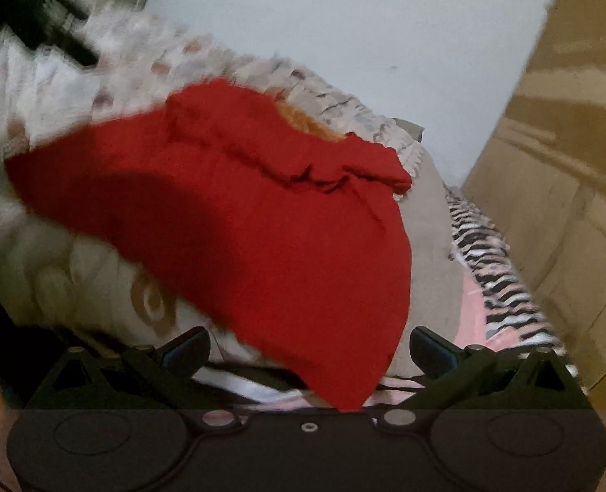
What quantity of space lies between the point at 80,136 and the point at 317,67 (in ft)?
4.88

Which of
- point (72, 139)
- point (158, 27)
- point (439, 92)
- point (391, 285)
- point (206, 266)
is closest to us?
point (206, 266)

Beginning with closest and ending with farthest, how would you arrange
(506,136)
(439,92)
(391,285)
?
1. (391,285)
2. (506,136)
3. (439,92)

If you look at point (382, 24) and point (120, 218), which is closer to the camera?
point (120, 218)

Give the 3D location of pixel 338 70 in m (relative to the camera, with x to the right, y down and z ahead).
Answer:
(0.180, -0.927, 1.435)

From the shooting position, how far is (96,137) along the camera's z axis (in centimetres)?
26.4

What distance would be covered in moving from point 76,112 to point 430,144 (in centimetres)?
157.3

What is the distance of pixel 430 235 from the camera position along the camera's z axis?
0.41 meters

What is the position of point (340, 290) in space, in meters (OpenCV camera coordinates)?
(0.025, 0.029, 0.203)

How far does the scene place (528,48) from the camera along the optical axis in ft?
3.52

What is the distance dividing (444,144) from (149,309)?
1650 millimetres

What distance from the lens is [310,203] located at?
0.933ft

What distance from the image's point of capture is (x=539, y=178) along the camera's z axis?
81.5 cm

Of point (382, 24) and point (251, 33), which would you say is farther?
point (251, 33)

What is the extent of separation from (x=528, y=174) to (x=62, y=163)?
4.176 ft

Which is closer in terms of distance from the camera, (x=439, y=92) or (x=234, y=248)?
(x=234, y=248)

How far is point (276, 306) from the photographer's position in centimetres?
17.6

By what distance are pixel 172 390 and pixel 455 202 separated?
0.87 m

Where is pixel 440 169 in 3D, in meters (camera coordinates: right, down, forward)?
(0.741, -0.418, 1.529)

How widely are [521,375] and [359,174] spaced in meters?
0.39

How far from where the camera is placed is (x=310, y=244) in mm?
230

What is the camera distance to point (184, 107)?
0.40 m

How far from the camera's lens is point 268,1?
131.8 centimetres
